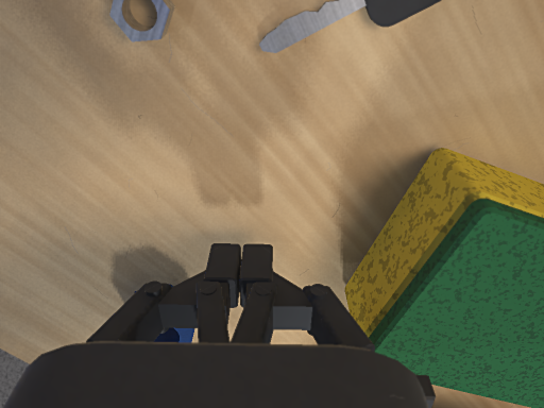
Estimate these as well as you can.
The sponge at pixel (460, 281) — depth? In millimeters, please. 107 mm
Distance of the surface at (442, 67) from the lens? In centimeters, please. 11.2 cm
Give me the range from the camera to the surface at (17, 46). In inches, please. 4.3 in
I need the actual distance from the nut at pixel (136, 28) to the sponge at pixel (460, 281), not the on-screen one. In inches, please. 4.2 in
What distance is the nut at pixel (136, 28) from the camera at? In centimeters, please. 10.1 cm
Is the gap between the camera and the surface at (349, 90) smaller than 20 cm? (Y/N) Y
